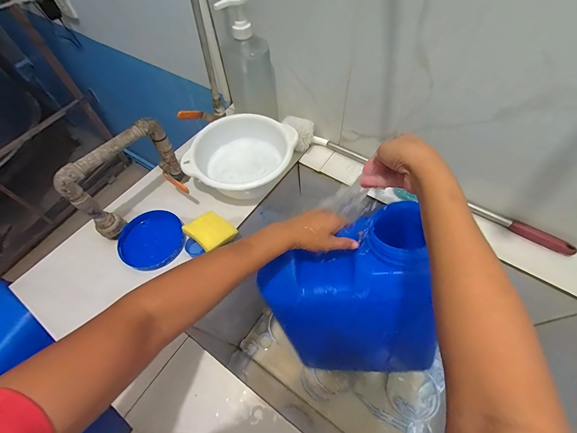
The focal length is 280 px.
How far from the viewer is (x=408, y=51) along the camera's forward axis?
0.419 metres

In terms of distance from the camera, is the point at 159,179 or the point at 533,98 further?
the point at 159,179

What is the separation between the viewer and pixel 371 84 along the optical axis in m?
0.493

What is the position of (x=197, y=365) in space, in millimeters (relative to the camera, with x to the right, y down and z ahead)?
(-139, 226, 422)

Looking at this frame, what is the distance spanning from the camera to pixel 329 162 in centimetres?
63.5

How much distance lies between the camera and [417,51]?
413mm

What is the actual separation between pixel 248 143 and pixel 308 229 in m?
0.319

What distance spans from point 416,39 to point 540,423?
448 mm

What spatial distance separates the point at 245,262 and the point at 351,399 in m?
0.598

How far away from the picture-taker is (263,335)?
2.645 ft

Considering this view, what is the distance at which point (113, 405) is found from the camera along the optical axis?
1.298 feet

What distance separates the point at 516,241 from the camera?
1.658 ft

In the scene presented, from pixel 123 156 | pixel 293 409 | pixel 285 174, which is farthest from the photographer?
pixel 123 156

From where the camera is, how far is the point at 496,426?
172 millimetres

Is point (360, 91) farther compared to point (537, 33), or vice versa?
point (360, 91)

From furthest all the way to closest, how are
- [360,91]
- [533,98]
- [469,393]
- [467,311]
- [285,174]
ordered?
[285,174] > [360,91] > [533,98] > [467,311] > [469,393]

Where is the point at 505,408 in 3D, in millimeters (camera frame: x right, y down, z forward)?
(137, 121, 175)

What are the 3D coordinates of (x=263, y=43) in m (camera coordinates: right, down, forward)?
(-0.047, -0.330, 0.528)

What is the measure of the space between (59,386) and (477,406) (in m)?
0.302

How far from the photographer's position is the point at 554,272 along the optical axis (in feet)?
1.554

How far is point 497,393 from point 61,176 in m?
0.554

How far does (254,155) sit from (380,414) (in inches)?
27.69

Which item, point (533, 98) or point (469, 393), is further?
point (533, 98)
